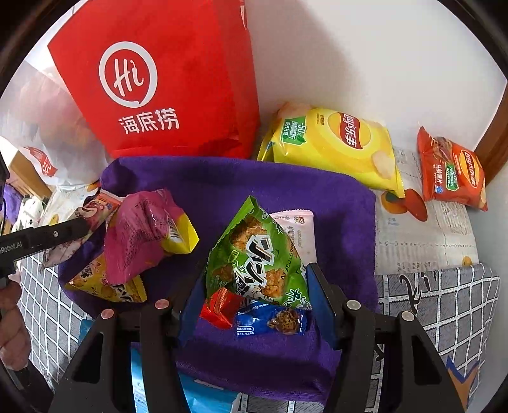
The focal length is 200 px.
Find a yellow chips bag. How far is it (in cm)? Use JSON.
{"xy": [305, 135], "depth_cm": 20.5}
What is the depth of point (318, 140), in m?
0.203
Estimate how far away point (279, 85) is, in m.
0.227
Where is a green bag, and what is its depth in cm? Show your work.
Location: (254, 260)
Edge pixels: (257, 299), (267, 213)
Size in pixels = sqrt((267 - 257)^2 + (299 - 213)^2) = 87 px
Real size: about 5.0 cm
Distance = focal length * real size / size in pixels = 200 * 5.0 / 87 = 11.5 cm
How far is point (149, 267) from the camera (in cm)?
14.6
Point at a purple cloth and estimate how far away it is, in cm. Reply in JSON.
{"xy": [276, 366], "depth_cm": 12.7}
